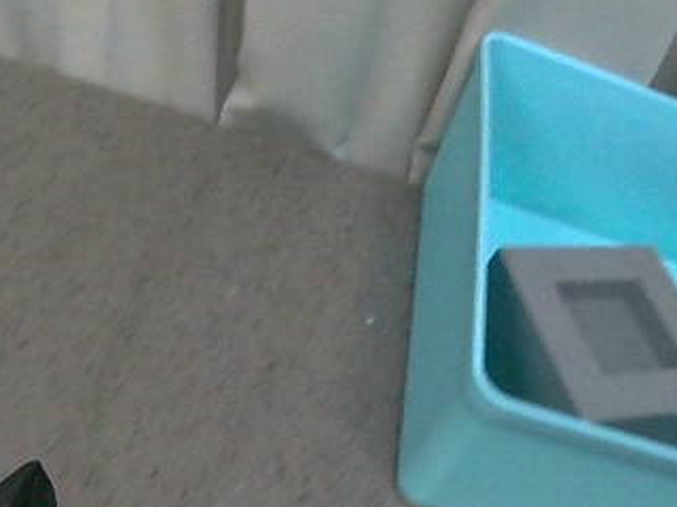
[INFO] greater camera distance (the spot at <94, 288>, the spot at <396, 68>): The spot at <396, 68>
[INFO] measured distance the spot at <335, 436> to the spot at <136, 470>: 9.1 cm
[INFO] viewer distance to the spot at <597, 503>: 33.5 cm
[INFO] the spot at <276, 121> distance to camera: 48.8 cm
